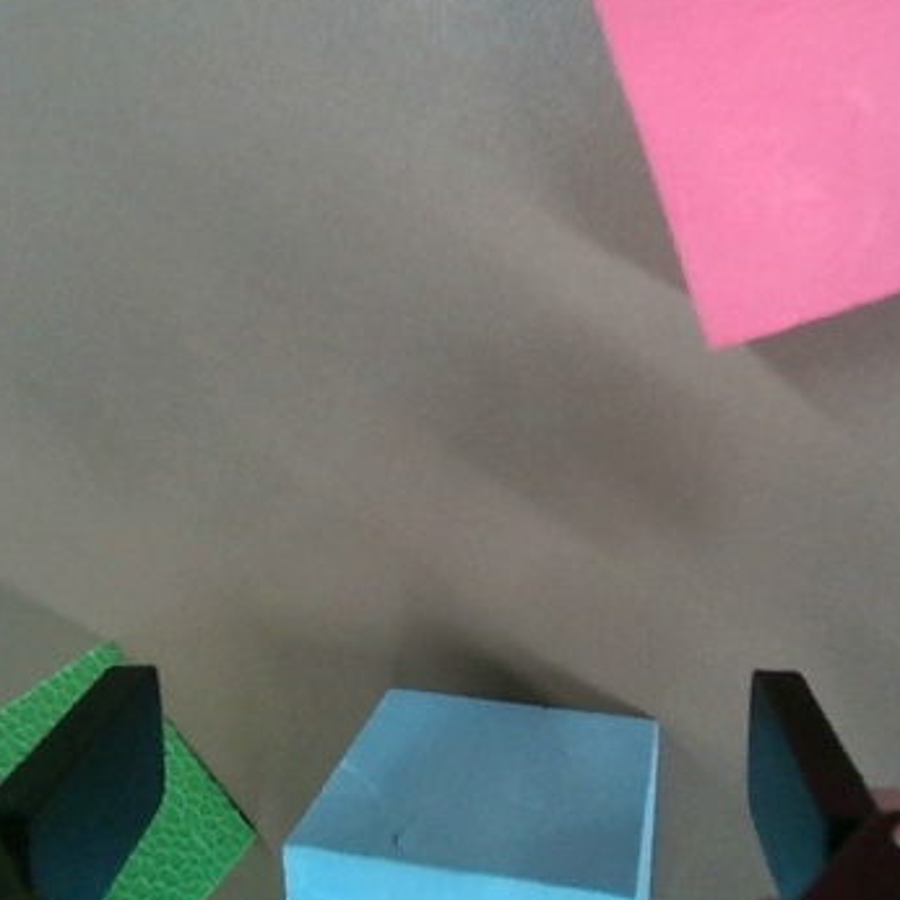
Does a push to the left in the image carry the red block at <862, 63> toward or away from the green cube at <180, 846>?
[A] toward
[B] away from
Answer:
A
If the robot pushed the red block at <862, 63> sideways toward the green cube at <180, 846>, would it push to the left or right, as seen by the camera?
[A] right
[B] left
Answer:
B
